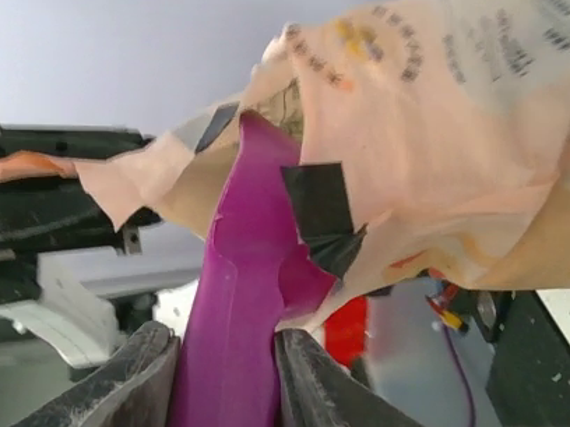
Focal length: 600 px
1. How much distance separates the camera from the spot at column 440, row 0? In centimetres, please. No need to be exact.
Around 24 cm.
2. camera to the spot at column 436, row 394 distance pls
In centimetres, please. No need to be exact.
Looks like 69 cm.
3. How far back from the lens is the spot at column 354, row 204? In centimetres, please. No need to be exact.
Roughly 18 cm.
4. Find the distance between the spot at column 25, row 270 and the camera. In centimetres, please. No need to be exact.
The camera is 45 cm from the spot at column 25, row 270.
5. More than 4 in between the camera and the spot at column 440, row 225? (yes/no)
yes
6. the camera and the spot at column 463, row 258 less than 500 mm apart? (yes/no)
yes
